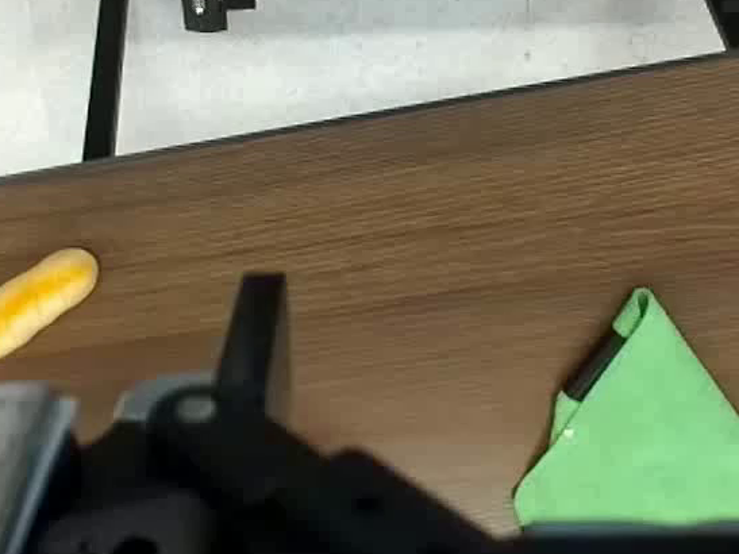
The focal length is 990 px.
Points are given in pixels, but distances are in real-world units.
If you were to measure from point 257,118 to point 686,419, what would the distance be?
2.383 ft

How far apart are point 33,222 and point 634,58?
0.794 meters

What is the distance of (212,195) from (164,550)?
44.3 cm

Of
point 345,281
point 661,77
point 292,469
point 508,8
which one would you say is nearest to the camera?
point 292,469

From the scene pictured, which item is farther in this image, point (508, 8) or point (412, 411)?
point (508, 8)

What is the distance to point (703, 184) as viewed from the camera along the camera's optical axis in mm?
537

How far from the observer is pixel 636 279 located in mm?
561

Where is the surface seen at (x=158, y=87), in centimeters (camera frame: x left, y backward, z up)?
(25.0, -117.2, 22.7)

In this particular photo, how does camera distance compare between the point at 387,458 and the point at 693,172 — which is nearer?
the point at 693,172

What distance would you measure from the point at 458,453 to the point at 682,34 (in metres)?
0.713

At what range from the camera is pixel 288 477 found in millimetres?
96

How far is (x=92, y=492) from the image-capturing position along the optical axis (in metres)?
0.112

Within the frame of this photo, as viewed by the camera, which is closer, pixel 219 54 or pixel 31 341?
pixel 31 341

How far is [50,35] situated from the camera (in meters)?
1.159

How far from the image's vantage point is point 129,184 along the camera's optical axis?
55.0 centimetres

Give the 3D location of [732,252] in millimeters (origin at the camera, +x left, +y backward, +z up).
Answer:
(-204, -552, 14)

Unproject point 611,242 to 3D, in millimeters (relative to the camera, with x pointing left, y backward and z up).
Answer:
(-136, -553, 20)

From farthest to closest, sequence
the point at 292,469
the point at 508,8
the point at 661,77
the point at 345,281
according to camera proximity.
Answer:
the point at 508,8
the point at 345,281
the point at 661,77
the point at 292,469

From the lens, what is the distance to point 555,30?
1.129 meters

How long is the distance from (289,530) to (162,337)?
510 millimetres

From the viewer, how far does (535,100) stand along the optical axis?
0.521 metres

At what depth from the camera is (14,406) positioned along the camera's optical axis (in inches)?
4.37

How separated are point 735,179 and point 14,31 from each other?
2.987ft
